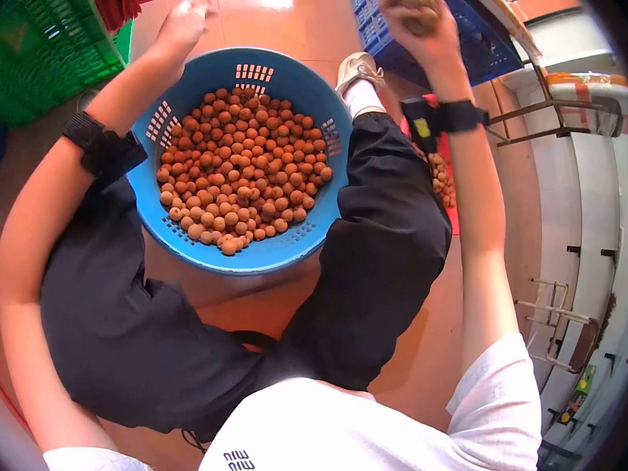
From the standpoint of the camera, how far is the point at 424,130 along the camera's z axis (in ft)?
0.778

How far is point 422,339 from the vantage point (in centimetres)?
65.1

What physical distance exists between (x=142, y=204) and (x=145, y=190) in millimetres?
28

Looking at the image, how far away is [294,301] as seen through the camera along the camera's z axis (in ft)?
1.542

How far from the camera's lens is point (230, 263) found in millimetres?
334

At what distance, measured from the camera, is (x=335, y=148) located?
430 millimetres

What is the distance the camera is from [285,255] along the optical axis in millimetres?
365

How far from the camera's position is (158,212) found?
0.309m

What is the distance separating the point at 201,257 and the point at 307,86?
0.338 m

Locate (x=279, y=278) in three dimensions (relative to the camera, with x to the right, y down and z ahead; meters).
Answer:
(-0.066, 0.085, 0.462)

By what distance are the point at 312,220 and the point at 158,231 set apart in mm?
250

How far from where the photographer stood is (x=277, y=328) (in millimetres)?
454

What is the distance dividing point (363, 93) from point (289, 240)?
32.5cm

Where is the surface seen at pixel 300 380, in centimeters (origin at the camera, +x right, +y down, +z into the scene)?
(-1.2, 17.1, 24.7)

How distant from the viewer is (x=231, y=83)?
365 millimetres

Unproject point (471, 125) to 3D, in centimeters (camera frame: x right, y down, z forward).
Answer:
(18.0, -12.1, 20.7)

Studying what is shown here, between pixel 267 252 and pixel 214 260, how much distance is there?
0.275 ft
